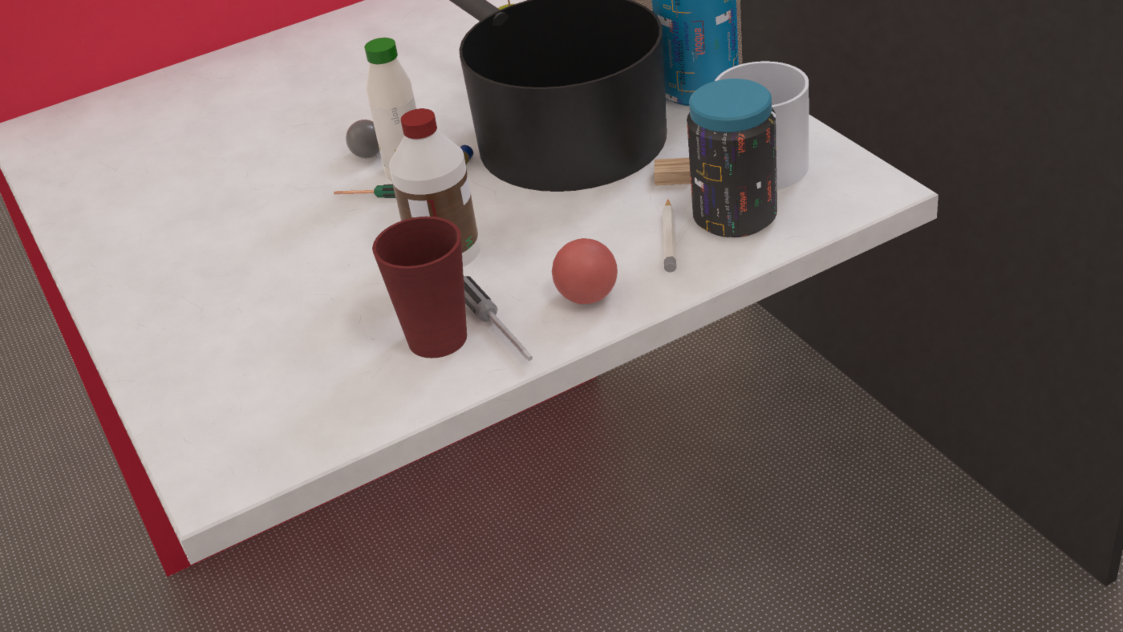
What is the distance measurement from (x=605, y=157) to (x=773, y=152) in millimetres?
183

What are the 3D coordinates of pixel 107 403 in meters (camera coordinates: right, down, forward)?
(-0.610, 0.118, 1.841)

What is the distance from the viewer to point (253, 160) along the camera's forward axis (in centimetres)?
144.8

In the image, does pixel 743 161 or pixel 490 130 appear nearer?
pixel 743 161

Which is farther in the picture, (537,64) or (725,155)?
(537,64)

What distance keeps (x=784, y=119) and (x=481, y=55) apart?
33.4cm

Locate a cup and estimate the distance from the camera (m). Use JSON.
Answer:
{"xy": [425, 286], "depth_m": 1.096}

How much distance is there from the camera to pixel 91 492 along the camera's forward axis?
2208 millimetres

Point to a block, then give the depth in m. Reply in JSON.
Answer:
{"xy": [671, 171], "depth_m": 1.312}

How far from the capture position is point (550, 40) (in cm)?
144.2

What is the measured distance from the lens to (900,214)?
1248 millimetres

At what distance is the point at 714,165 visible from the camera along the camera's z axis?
119.2cm

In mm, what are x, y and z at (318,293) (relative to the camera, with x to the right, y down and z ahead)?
(-221, -20, 1245)

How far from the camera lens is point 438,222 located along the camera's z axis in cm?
113.4

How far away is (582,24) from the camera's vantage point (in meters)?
1.430

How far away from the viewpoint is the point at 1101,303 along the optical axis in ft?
5.340

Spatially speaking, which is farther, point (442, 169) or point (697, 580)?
point (697, 580)

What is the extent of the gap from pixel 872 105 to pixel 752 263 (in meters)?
0.756

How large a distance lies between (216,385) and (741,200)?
481mm
